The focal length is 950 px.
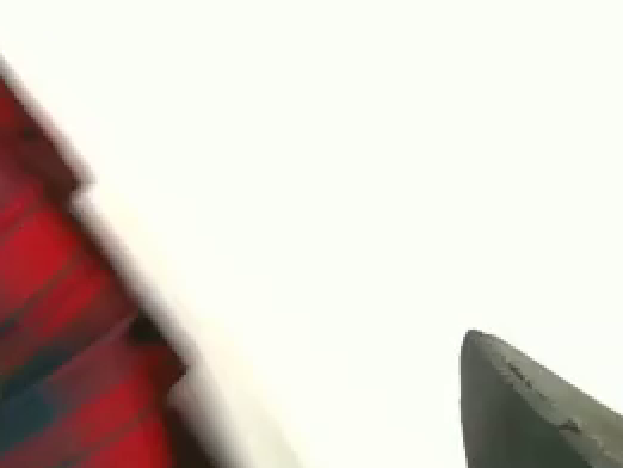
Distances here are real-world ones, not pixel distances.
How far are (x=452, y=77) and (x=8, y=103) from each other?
0.14 metres

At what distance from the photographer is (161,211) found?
28.8 cm

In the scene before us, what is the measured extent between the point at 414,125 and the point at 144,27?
91mm

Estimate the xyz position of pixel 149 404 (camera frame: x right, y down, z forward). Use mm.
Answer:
(-44, 46, 254)

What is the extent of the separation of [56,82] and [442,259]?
137 mm

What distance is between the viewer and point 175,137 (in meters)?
0.29

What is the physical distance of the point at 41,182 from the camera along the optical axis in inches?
10.71

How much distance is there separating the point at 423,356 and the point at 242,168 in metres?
0.08

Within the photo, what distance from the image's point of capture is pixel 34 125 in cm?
28.8

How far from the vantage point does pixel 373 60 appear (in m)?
0.27

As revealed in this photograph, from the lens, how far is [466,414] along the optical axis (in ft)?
0.48

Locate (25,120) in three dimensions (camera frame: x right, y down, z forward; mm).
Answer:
(-89, -35, 287)

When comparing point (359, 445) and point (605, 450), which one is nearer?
point (605, 450)

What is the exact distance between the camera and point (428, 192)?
0.26 meters

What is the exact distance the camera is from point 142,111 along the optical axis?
291 mm

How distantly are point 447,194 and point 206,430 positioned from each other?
0.327 feet

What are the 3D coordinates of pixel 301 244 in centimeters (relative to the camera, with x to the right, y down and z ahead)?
(-0.3, 0.3, 27.4)

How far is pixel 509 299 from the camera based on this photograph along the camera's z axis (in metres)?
0.26

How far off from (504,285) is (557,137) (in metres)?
0.04

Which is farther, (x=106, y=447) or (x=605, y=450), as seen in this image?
(x=106, y=447)
